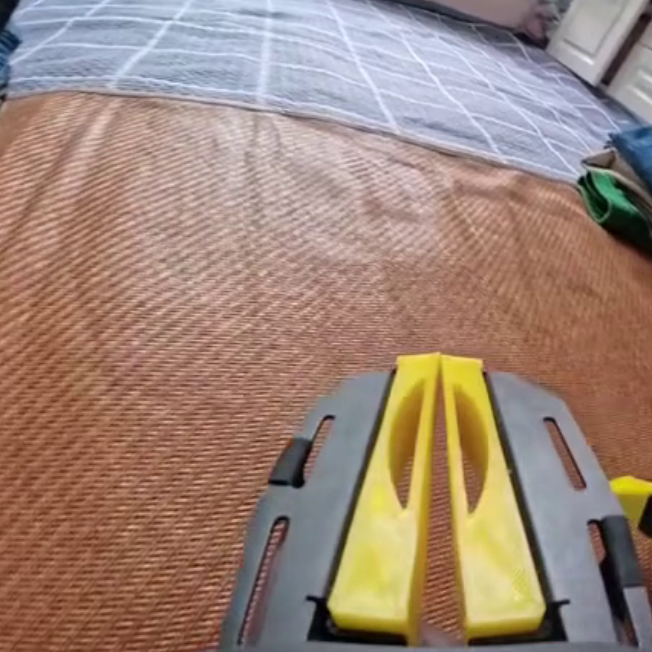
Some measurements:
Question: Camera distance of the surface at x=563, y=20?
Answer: 1.876 metres

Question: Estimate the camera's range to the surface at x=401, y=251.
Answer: 0.468 metres

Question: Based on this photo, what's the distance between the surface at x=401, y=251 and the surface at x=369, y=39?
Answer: 1.093 metres

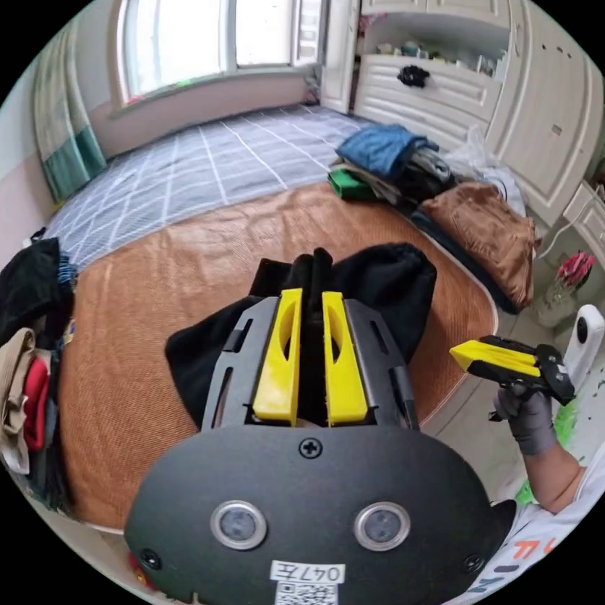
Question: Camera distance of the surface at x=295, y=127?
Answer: 1.249 metres

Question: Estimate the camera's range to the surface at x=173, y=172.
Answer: 0.832 metres

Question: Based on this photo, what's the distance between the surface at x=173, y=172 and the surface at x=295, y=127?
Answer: 1.024 metres

